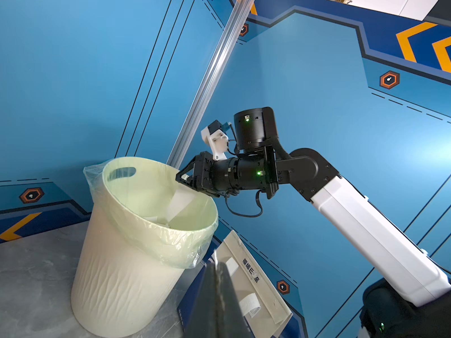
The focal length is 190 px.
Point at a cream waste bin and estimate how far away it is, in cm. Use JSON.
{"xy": [137, 254], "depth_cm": 32.2}
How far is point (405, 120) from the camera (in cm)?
51.5
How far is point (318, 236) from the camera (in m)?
0.613
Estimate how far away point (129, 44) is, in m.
0.480
